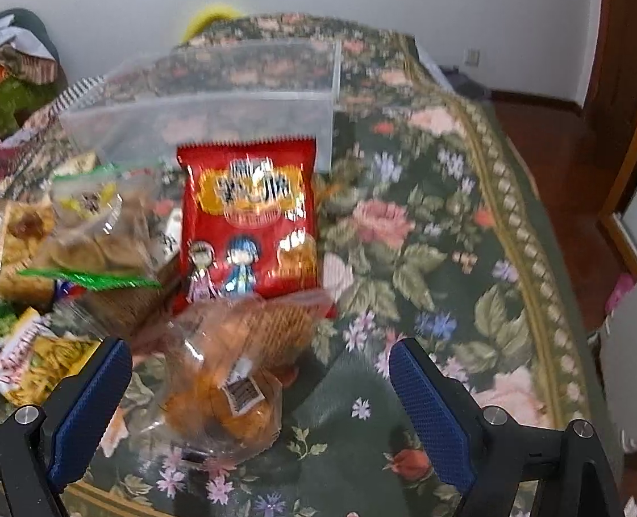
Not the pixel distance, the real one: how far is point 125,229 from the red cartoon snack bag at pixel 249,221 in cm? 7.0 cm
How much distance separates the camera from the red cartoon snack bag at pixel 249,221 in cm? 19.7 cm
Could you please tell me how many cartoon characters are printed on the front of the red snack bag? There are two cartoon characters on the front of the red snack bag.
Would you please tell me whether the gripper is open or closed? The gripper is open.
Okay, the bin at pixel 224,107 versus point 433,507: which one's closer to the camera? Point 433,507
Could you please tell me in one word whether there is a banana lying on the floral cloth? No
